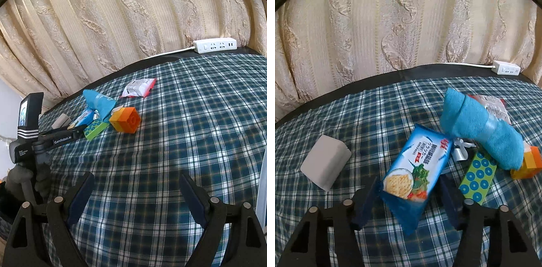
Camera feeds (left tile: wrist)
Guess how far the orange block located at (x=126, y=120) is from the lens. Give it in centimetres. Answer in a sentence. The distance between the lens and the orange block located at (x=126, y=120) is 19.2 cm.
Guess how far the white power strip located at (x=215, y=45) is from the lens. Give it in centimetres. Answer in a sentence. The distance between the lens and the white power strip located at (x=215, y=45) is 28.8 cm.
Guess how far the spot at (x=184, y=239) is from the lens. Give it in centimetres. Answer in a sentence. The distance between the lens and the spot at (x=184, y=239) is 8.6 cm.
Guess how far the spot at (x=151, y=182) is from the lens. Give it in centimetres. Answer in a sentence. The distance between the lens and the spot at (x=151, y=182) is 14.5 cm.
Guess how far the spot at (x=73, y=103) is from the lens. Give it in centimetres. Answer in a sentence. The distance between the lens and the spot at (x=73, y=103) is 46.4 cm.
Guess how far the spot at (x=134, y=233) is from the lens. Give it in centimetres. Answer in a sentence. The distance between the lens and the spot at (x=134, y=233) is 11.1 cm.
